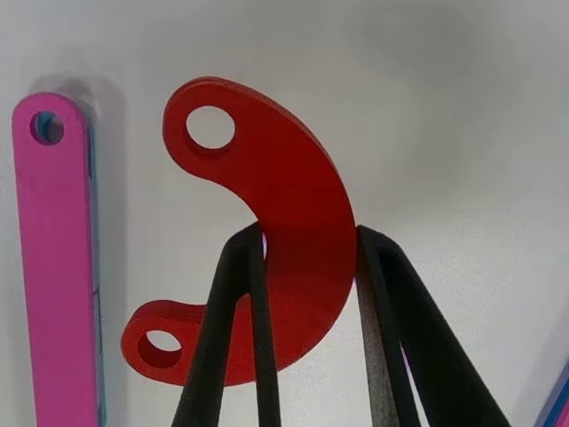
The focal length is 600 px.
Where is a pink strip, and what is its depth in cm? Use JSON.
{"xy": [49, 163], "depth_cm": 16.8}
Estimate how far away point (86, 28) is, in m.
0.165
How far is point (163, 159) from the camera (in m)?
0.179
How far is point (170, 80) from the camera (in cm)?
17.0
